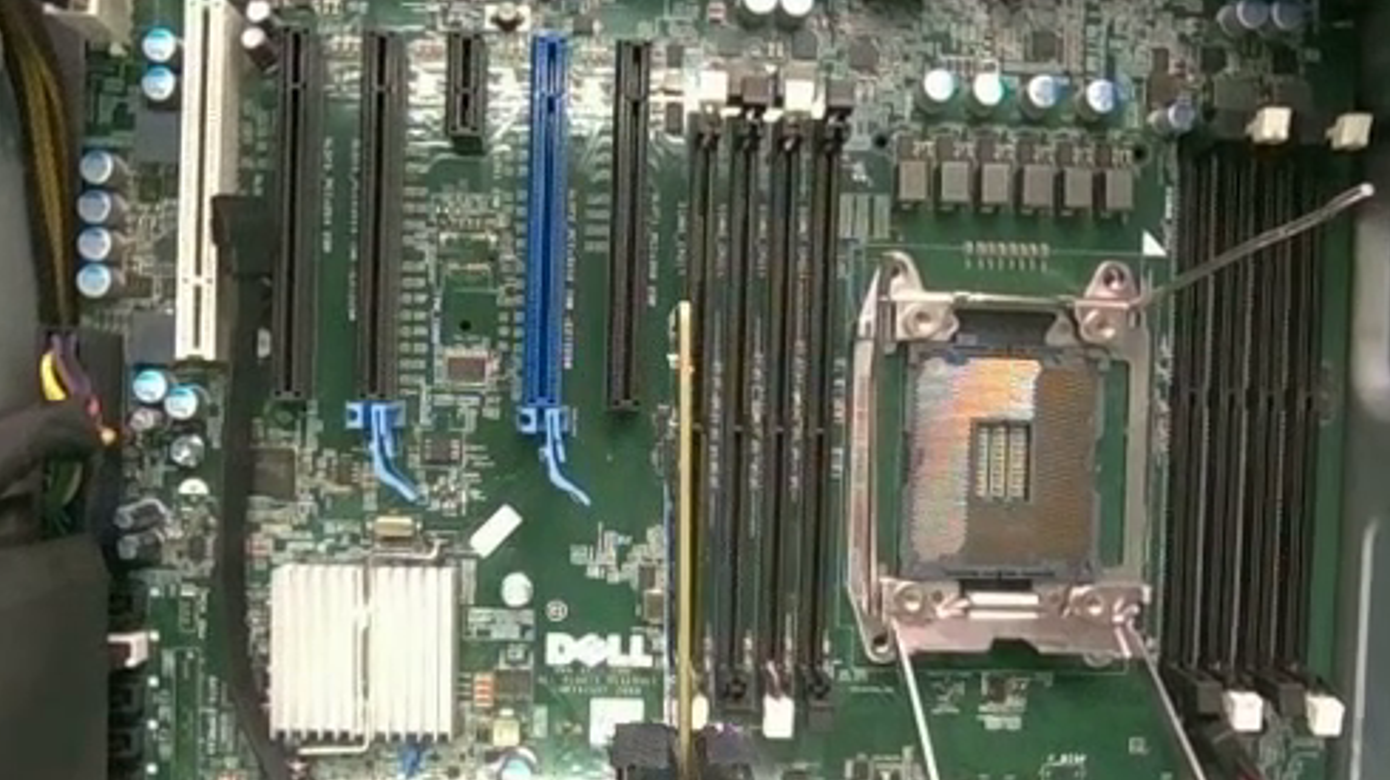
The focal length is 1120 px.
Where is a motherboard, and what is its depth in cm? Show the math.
Pixel: (733, 358)
Edges: (132, 408), (1332, 399)
Span in pixels = √((1332 − 132)² + (408 − 399)²) = 1200 px
Physical span ≈ 30.3 cm
Distance = focal length × physical span / span in pixels = 1120 × 30.3 / 1200 = 28.3 cm
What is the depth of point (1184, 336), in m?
0.281
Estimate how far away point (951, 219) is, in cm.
28.3
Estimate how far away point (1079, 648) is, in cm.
27.5
